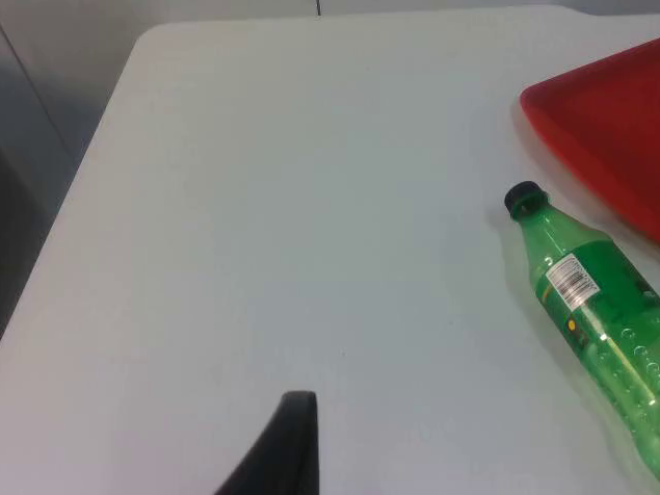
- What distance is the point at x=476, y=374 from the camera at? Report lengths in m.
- 0.43 meters
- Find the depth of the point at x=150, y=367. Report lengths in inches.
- 18 inches
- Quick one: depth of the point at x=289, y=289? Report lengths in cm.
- 50 centimeters
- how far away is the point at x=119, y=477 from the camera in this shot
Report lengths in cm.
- 41 centimeters
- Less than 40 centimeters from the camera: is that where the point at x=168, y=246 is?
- no
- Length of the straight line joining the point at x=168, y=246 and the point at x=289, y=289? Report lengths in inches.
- 5 inches
